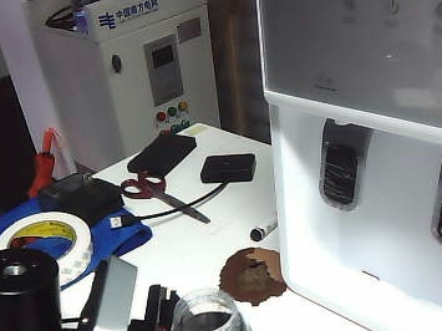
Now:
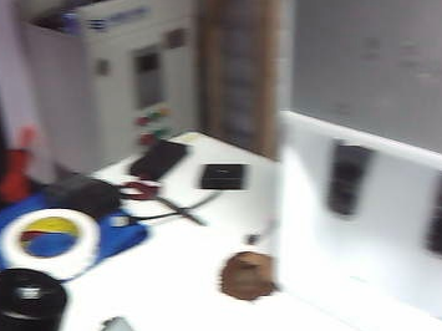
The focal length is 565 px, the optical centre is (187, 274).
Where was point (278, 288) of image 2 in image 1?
[283, 286]
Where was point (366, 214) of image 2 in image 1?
[369, 201]
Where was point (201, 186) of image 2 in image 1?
[202, 179]
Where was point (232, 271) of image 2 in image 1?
[235, 271]
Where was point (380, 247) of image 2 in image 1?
[389, 237]
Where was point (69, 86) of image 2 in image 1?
[84, 86]
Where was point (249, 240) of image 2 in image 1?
[254, 236]
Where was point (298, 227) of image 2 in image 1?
[297, 220]
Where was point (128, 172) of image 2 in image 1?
[129, 169]
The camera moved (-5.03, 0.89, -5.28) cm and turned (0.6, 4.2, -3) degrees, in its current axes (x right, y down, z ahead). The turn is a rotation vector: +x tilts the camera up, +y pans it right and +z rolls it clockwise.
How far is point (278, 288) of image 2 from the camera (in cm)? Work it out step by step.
In image 1: (283, 286)
Lens distortion: small
Corrected for the turn = (283, 286) rotated by (-0.6, -4.2, 3) degrees = (240, 296)
Disparity in x = 240 - 278 = -38 px
Pixels from centre = 240 - 187 = 53 px
Depth = (focal length * move right - pixels from centre * move ahead) / disparity = (565 * (-5.03) - 53 * (-5.28)) / (-38) = (-2841.95 - (-279.84)) / (-38) = -2562.11 / (-38) = 67.4 cm
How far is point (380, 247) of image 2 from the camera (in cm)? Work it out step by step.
In image 1: (389, 237)
Lens distortion: small
Corrected for the turn = (389, 237) rotated by (-0.6, -4.2, 3) degrees = (345, 253)
Disparity in x = 345 - 380 = -35 px
Pixels from centre = 345 - 187 = 158 px
Depth = (focal length * move right - pixels from centre * move ahead) / disparity = (565 * (-5.03) - 158 * (-5.28)) / (-35) = (-2841.95 - (-834.24)) / (-35) = -2007.71 / (-35) = 57.4 cm
